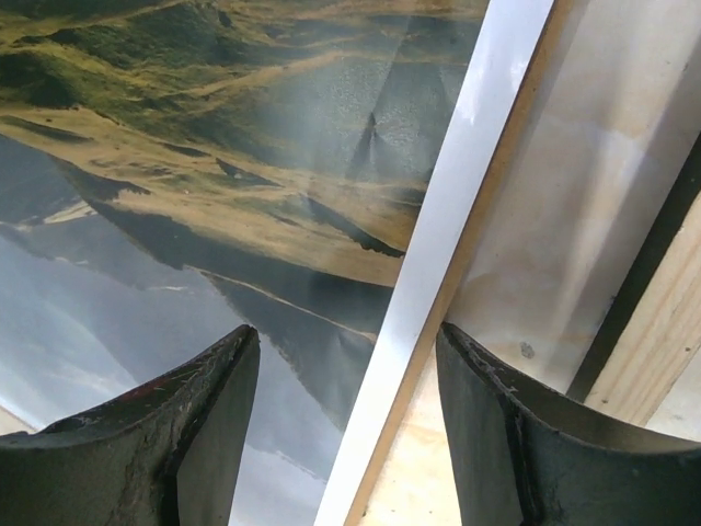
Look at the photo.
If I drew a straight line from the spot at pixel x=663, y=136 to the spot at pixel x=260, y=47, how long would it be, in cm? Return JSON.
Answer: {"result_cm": 10.4}
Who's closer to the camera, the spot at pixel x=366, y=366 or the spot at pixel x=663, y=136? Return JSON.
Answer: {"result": "spot at pixel x=663, y=136"}
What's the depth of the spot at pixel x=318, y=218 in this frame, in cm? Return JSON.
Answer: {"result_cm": 14.8}
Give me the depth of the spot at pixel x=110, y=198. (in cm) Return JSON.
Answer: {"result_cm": 18.9}
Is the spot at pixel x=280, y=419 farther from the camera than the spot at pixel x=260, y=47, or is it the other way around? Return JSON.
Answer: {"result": "spot at pixel x=280, y=419"}
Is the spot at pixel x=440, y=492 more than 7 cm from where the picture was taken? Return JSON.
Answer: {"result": true}
